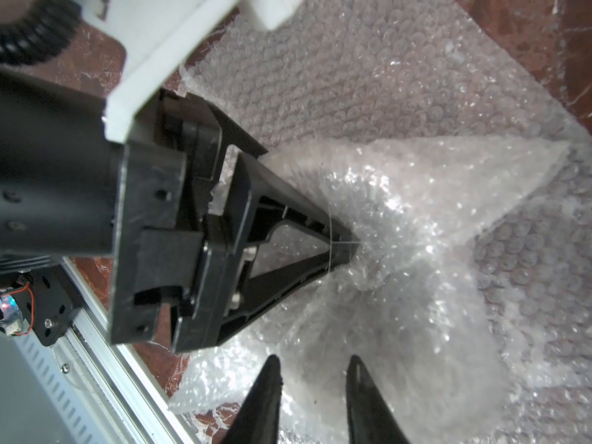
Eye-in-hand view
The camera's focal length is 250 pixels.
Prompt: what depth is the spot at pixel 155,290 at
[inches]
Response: Its depth is about 3.3 inches.

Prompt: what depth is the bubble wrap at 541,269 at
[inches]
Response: Its depth is about 5.7 inches.

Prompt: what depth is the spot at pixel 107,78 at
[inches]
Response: Its depth is about 10.4 inches.

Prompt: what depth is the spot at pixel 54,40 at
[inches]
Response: Its depth is about 3.0 inches.

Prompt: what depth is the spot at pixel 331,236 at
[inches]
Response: Its depth is about 4.5 inches.

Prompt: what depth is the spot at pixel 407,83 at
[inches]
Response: Its depth is about 6.7 inches.

